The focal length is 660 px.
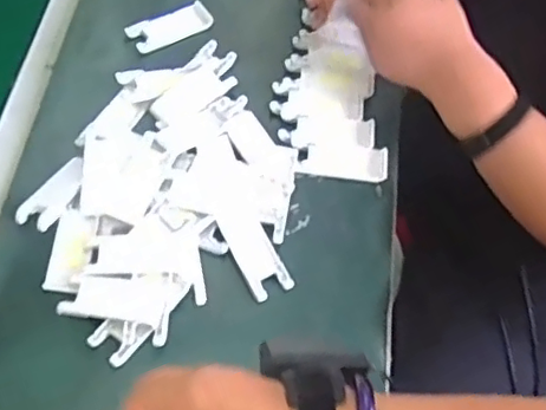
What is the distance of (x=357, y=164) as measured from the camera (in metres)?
0.745

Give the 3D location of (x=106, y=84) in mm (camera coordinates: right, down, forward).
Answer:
(-189, -137, 749)

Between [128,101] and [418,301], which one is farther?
[418,301]

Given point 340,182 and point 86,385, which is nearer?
point 86,385

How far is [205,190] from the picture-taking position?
0.687 m

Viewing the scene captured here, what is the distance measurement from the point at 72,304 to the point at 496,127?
1.502 feet

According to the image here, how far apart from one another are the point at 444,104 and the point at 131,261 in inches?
14.26

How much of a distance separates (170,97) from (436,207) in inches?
13.70

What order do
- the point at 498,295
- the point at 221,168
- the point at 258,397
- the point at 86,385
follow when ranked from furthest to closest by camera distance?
the point at 498,295 → the point at 221,168 → the point at 86,385 → the point at 258,397

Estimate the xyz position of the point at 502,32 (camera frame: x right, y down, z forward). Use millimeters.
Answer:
(256, -193, 793)

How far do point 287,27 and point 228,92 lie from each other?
5.55 inches

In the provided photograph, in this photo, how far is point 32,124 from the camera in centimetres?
71.5

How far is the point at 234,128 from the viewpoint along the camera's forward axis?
0.744m

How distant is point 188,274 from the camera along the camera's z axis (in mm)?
636

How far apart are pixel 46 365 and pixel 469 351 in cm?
51.3

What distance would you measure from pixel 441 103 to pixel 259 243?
9.51 inches

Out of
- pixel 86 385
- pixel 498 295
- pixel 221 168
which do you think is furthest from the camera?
pixel 498 295

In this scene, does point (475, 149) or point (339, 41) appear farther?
point (339, 41)

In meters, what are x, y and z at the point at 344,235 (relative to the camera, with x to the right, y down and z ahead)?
(0.072, 0.032, 0.686)

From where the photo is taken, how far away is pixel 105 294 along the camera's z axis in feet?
2.013

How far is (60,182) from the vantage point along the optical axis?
0.672 meters

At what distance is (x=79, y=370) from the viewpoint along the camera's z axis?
0.584m

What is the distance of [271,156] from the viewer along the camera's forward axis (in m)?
0.731
